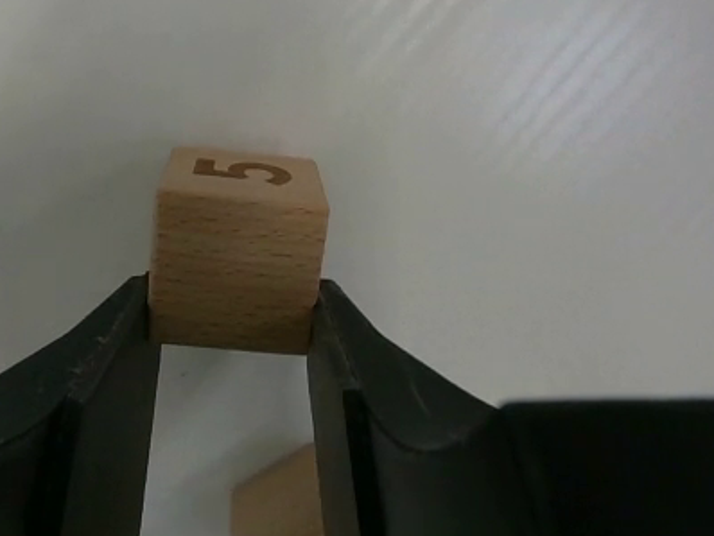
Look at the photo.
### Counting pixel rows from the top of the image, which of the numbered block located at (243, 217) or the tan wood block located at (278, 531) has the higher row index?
the tan wood block

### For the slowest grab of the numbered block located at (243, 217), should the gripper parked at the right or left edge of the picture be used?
right

